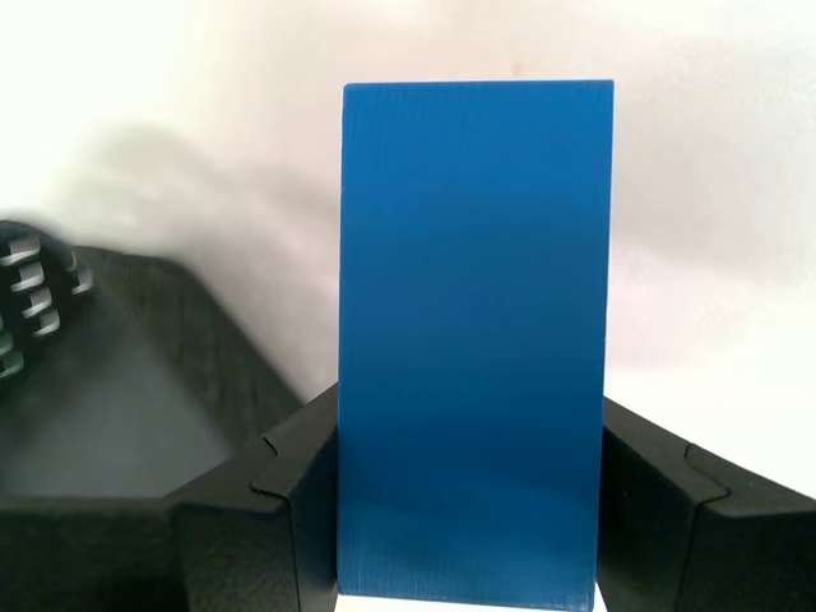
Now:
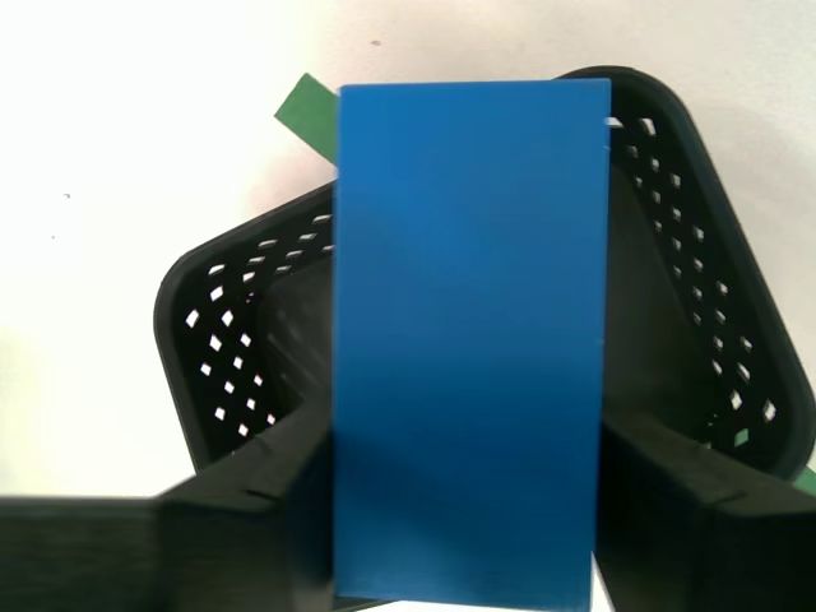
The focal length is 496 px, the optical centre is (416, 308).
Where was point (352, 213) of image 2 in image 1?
moved
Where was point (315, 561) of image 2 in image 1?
on the gripper
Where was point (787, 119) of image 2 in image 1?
[322, 166]
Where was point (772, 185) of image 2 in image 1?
[332, 237]
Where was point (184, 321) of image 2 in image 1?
out of view
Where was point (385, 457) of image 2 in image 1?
moved
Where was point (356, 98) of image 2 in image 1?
moved
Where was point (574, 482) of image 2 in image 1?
on the gripper
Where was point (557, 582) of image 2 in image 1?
moved
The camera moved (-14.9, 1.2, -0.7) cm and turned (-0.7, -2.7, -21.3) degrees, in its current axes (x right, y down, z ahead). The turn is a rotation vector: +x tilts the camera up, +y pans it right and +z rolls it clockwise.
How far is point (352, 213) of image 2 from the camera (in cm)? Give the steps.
Same point in image 1: it moved, so can't triangulate
Depth ≈ 7.7 cm
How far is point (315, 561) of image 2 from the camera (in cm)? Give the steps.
Same point in image 1: it moves with the camera, so can't triangulate
Depth ≈ 7.2 cm
